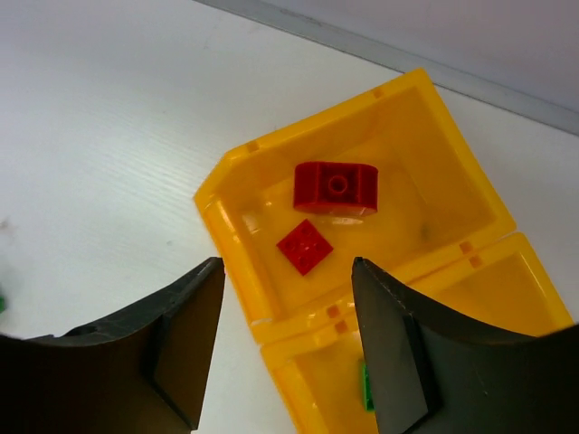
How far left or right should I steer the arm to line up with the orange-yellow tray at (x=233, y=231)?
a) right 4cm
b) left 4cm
b)

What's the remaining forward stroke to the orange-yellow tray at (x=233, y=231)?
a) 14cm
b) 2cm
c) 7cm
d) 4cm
c)

